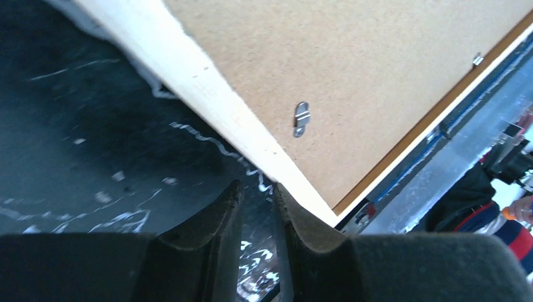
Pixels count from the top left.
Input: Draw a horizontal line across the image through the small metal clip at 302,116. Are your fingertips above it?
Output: No.
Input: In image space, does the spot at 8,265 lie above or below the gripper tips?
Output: In the image, the spot at 8,265 is below the gripper tips.
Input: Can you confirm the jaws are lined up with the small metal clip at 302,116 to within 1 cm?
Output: no
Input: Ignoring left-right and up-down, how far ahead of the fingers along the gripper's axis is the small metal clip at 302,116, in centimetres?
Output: Estimated 3.4 cm.
